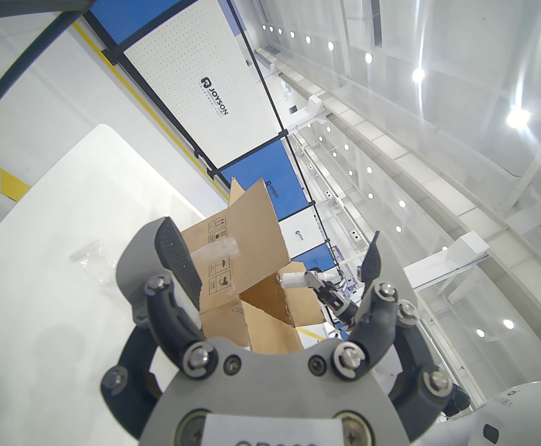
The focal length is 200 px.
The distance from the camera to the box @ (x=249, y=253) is 384 mm.
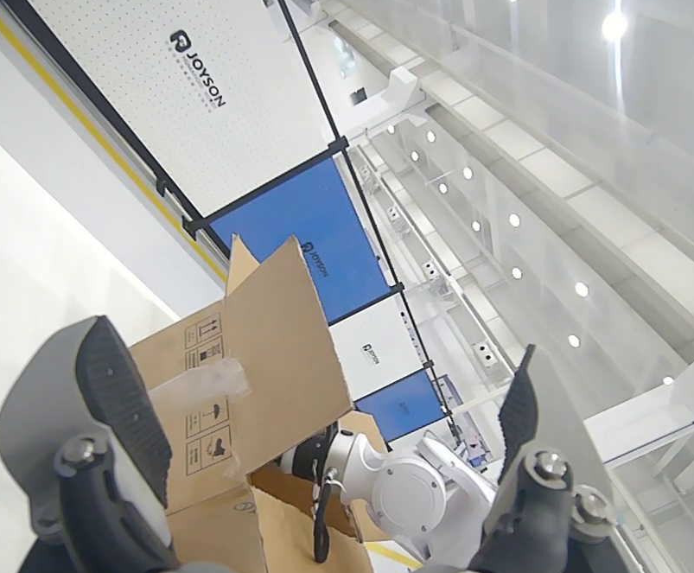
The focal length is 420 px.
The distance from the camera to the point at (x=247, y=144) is 2525 mm.
